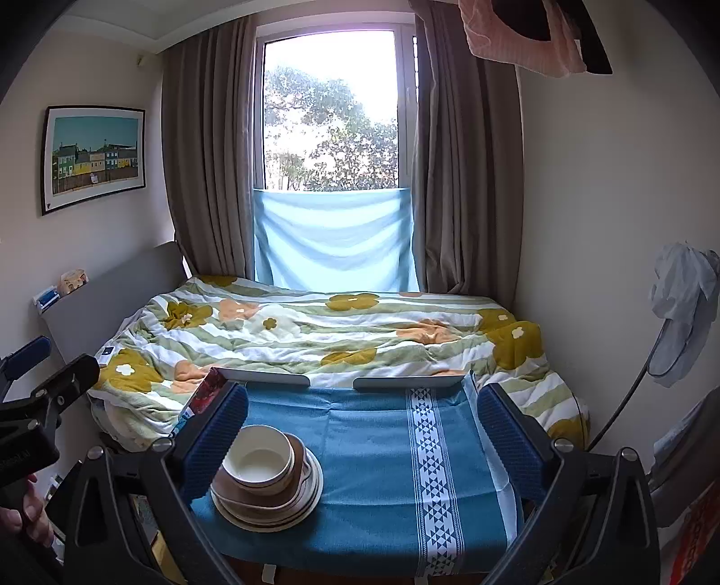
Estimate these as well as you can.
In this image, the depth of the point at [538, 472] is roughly 6 cm.
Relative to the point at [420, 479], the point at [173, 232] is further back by 107 cm.
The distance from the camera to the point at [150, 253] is 123 cm.
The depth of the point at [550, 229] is 106 cm.
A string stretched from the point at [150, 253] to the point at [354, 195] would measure 127 cm.
